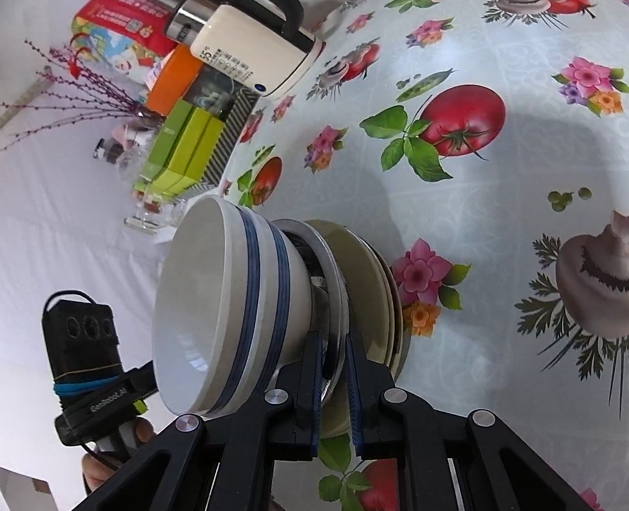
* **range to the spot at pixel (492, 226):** 13 centimetres
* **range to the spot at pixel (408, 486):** 4 centimetres
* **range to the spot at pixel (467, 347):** 13 centimetres
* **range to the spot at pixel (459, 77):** 17 centimetres
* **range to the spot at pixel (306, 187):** 28 centimetres
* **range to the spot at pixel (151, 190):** 69 centimetres
